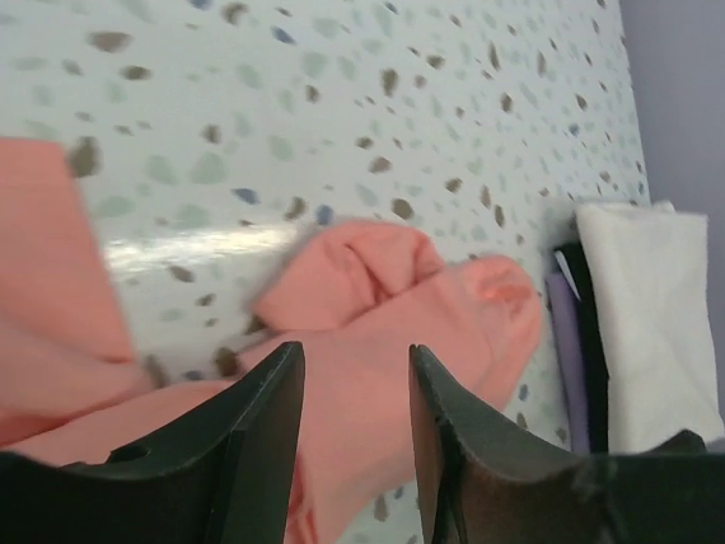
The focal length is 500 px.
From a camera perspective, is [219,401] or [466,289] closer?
[219,401]

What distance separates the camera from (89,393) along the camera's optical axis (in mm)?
230

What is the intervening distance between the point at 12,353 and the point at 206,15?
0.226 m

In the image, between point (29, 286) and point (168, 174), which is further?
point (168, 174)

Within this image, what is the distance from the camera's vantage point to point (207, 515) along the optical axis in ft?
0.209

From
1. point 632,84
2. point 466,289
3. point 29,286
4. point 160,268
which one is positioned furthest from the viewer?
point 632,84

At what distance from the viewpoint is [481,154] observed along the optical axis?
44.5cm

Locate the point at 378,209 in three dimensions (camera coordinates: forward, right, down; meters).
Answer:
(0.377, 0.012, -0.048)

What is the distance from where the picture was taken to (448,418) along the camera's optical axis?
3.47 inches

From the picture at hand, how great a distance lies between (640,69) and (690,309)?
0.336 m

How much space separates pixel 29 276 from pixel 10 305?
1.6 centimetres

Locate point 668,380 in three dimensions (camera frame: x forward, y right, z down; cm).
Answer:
(46.4, 29.6, 10.5)

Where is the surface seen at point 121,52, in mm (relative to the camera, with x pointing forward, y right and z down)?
(286, -137, -125)

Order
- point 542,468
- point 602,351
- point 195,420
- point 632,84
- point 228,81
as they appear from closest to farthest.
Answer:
point 542,468
point 195,420
point 228,81
point 602,351
point 632,84

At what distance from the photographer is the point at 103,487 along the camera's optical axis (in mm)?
42

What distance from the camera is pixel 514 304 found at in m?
0.406

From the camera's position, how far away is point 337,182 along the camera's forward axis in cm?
35.9

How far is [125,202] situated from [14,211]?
0.051 meters

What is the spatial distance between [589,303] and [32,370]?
1.394 feet

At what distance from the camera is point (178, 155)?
0.981ft

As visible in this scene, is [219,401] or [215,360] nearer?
[219,401]

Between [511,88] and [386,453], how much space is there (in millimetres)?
365

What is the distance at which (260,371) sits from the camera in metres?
0.116
